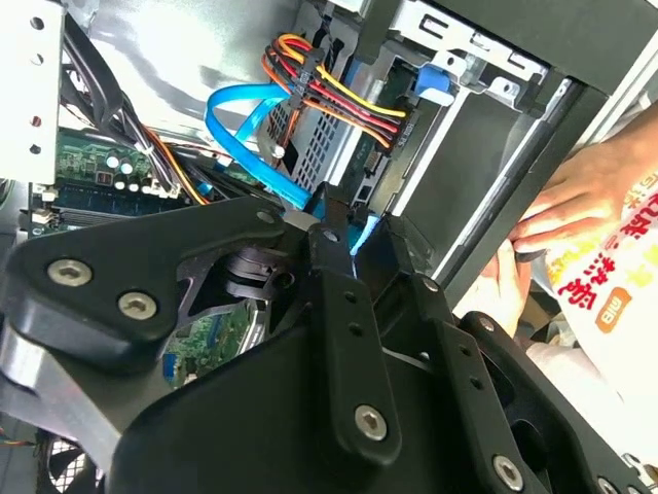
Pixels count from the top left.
**How much more distant from the viewpoint is point (69, 146) than point (495, 357)? A rough figure will do.**
Roughly 7 in.

**Find the real distance, not the image one, between point (495, 357) and point (69, 146). A rough figure will do.**
Roughly 11 in.

**Please give distance of point (322, 339) from point (627, 126). A rough figure will do.**
Roughly 22 in.

**point (595, 152) further from lens than point (322, 339)
Yes or no?**
Yes.

